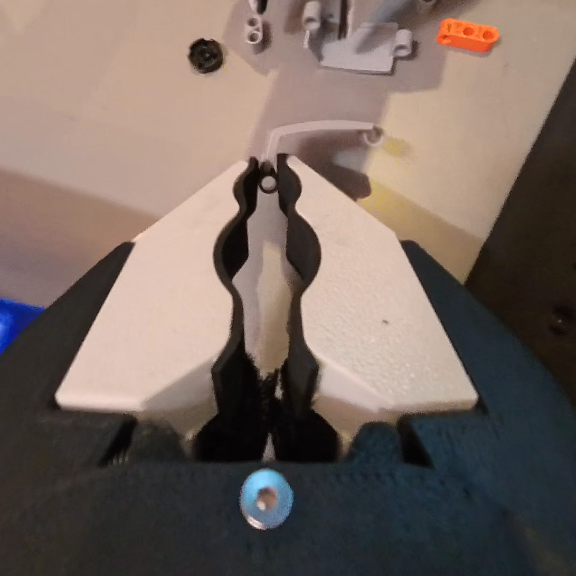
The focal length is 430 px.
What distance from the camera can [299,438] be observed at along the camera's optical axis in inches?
6.55

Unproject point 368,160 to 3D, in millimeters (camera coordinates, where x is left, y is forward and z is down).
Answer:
(-33, 172, -54)

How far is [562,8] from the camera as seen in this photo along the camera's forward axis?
17.0 cm

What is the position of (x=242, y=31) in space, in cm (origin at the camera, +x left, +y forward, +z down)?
(2.2, 17.9, -12.1)

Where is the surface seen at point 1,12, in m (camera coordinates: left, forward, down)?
(0.147, 0.187, -0.140)

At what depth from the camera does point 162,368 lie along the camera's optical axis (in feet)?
0.23

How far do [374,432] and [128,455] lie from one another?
34mm

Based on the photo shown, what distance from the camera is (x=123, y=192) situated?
177mm

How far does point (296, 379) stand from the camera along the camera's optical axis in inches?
3.11

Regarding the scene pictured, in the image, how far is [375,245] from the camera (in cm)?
9.4

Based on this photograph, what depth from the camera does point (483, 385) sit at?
0.07 m

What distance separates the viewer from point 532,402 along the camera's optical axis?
0.228ft

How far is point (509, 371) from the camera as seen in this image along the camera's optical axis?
0.240ft

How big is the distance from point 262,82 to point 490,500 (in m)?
0.17

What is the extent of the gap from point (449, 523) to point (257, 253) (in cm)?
12.9
